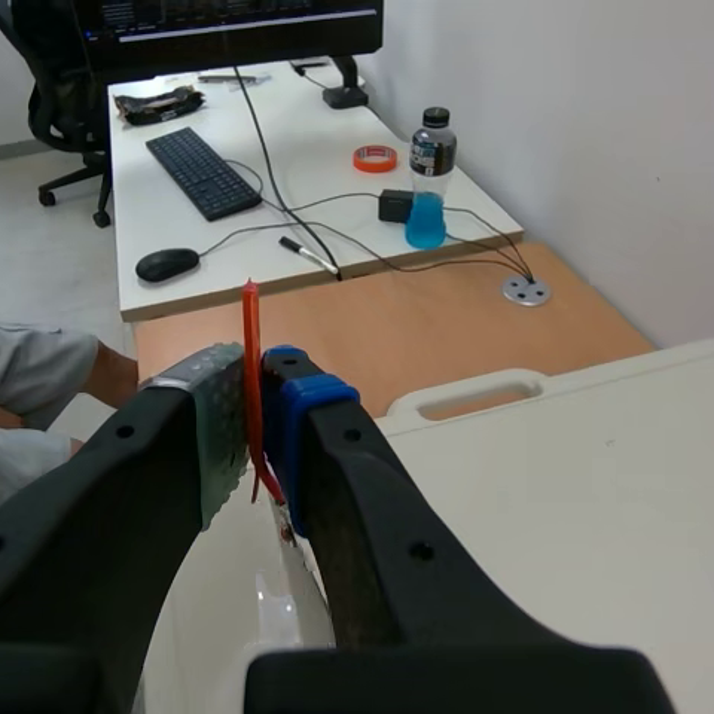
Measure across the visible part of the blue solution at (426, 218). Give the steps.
True size ≈ 9.1 cm
Opposite edges: (426, 194), (426, 249)
Apparent size = 249 − 194 = 55 px
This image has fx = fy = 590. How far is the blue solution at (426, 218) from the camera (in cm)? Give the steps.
Depth = focal length × true size ÷ apparent size = 590 × 9.1 ÷ 55 = 97.6 cm
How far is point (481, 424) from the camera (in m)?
0.43
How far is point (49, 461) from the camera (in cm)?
93.8
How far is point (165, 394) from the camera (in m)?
0.10
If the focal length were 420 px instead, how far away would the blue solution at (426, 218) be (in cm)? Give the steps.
Depth = focal length × true size ÷ apparent size = 420 × 9.1 ÷ 55 = 69.5 cm
